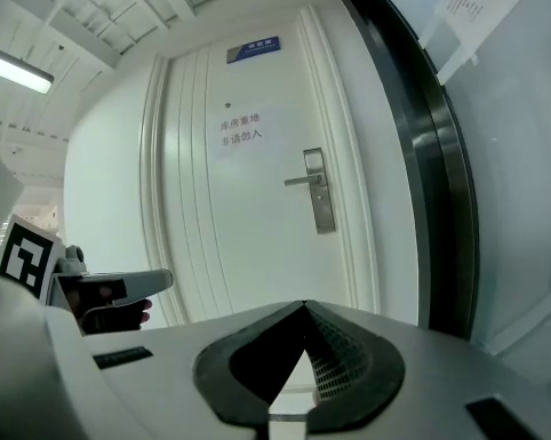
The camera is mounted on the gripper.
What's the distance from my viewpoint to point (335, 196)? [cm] 65.5 cm
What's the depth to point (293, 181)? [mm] 698 mm
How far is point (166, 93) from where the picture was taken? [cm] 88.6 cm
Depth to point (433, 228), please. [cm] 50.5 cm
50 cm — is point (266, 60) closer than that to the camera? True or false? false
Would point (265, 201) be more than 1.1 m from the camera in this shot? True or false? false
